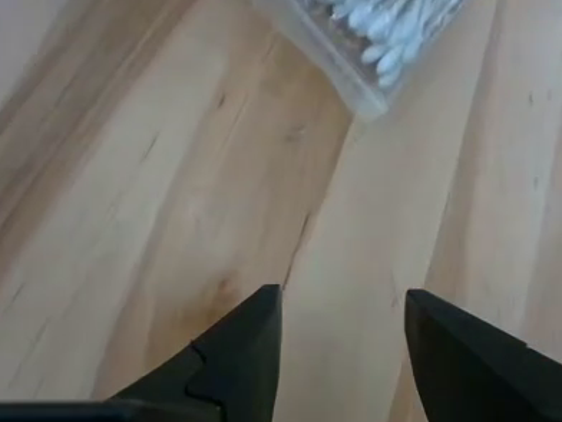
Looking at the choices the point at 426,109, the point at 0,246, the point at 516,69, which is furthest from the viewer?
the point at 516,69

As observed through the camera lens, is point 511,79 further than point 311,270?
Yes

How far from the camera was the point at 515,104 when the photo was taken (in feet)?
0.600

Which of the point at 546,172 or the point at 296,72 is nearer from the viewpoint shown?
the point at 296,72

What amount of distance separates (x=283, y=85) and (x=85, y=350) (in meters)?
0.092

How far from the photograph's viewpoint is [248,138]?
0.450 ft

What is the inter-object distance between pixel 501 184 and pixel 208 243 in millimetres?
114

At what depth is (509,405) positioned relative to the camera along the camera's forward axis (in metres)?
0.060

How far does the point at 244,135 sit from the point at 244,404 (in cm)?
8.5

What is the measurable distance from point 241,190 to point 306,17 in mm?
62

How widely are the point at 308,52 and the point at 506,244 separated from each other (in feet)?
0.328

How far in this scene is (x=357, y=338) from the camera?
14.0 centimetres

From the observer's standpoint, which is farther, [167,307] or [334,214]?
[334,214]

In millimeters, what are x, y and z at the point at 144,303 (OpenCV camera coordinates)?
(-35, 24, 119)

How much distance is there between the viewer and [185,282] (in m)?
0.124

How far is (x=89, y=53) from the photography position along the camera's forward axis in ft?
0.409

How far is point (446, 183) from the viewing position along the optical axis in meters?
0.163

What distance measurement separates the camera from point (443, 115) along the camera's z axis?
0.167 metres

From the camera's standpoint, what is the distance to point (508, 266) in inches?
6.59

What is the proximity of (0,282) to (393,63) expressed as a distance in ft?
0.431

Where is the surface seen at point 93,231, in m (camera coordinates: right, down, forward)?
(-0.047, 0.005, 0.117)

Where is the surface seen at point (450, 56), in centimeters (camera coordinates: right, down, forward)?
(6.4, -5.8, 17.3)

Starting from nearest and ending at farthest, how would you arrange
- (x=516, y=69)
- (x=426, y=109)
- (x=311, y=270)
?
(x=311, y=270) → (x=426, y=109) → (x=516, y=69)
